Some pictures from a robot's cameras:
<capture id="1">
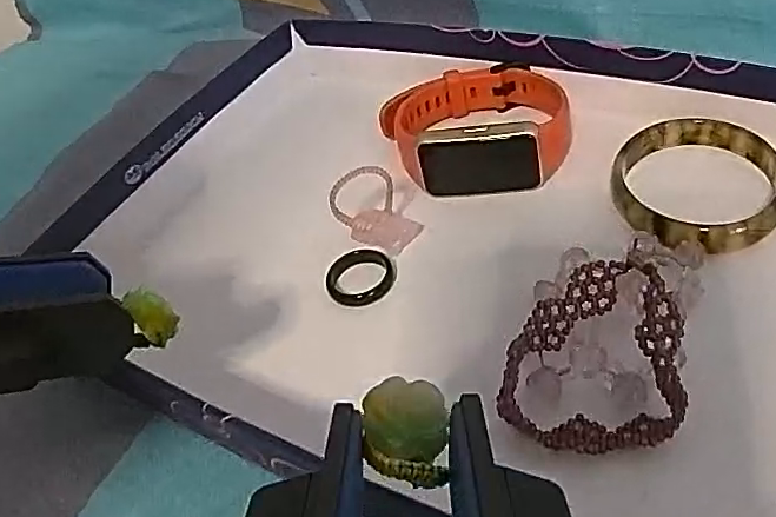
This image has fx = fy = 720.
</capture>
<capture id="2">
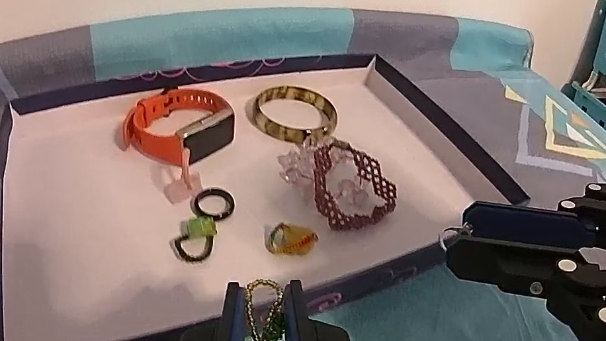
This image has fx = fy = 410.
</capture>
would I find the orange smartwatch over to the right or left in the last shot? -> Left
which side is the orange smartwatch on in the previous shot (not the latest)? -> Right
